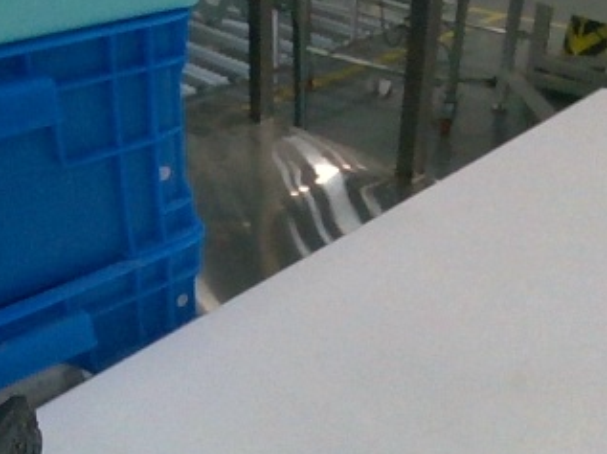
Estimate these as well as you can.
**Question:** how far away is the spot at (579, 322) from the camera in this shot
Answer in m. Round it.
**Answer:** Close to 0.56 m.

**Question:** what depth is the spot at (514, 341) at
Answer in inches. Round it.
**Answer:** Maybe 21 in.

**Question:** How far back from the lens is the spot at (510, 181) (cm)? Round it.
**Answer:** The camera is 78 cm from the spot at (510, 181).

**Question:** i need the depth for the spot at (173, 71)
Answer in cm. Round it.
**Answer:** It's 51 cm away.

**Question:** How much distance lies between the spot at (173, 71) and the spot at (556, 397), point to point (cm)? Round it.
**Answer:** It's about 32 cm.

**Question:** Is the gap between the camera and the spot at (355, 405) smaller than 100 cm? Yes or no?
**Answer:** Yes.

